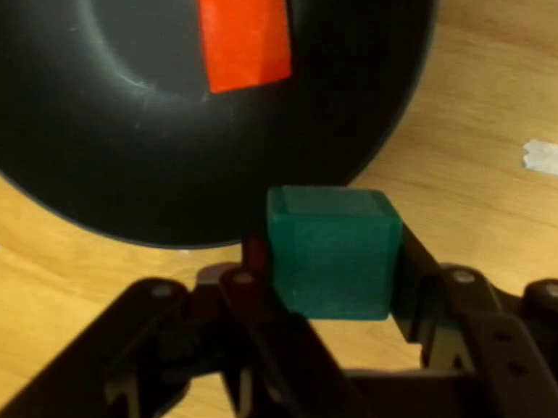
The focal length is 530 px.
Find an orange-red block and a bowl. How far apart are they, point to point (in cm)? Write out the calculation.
Orange-red block: at (246, 29), depth ~ 22.7 cm
Bowl: at (41, 147), depth ~ 22.4 cm
Difference in the image plane ~ 10.0 cm
Depth difference = 22.7 - 22.4 = 0.3 cm
Total distance = sqrt(difference in the image plane**2 + depth difference**2) = sqrt(10.0**2 + 0.3**2) = 10.0 cm
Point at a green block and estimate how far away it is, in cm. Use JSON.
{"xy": [335, 263], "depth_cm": 14.2}
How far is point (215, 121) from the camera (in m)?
0.25
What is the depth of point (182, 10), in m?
0.23
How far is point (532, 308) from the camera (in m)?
0.12
